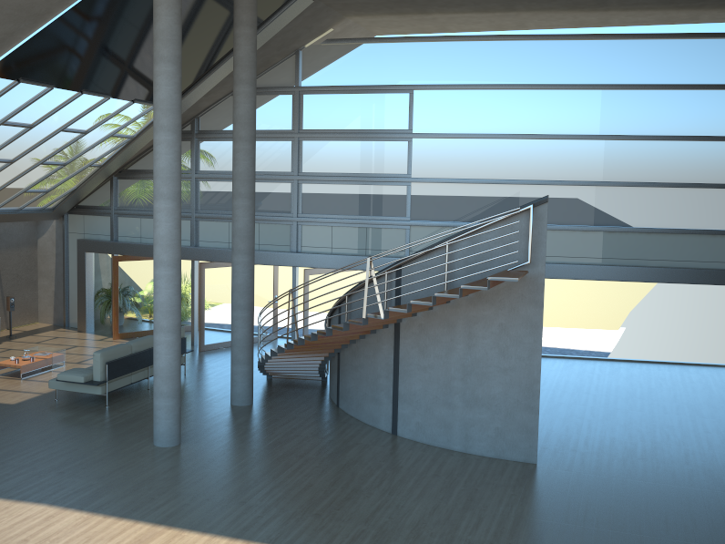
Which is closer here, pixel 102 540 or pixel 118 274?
pixel 102 540

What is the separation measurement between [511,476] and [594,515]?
1.41 m

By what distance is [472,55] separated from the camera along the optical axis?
52.5ft

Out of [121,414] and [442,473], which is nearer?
[442,473]

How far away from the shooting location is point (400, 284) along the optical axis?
11.9 m

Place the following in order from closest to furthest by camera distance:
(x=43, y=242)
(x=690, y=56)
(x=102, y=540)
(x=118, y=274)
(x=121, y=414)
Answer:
(x=102, y=540)
(x=121, y=414)
(x=690, y=56)
(x=118, y=274)
(x=43, y=242)

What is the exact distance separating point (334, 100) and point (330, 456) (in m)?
8.25

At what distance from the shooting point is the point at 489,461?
11103 mm

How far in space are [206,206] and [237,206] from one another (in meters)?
5.04

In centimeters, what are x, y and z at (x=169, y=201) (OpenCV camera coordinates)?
(-264, -96, 1101)

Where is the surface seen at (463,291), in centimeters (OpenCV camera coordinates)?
(124, 24, 1001)

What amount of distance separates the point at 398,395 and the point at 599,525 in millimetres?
3780

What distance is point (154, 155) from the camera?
1100 cm

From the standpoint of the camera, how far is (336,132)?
16.8 metres

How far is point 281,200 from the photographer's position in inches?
682

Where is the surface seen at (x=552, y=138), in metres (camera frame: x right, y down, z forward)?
(3.72, -2.61, 15.83)

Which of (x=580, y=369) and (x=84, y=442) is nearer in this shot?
(x=84, y=442)

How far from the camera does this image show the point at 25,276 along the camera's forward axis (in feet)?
66.7

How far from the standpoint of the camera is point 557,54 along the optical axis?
15731 millimetres

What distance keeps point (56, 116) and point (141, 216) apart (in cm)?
471

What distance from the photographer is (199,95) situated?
1639 centimetres

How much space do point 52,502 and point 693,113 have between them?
12959 mm

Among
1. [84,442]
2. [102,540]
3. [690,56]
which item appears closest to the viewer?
[102,540]
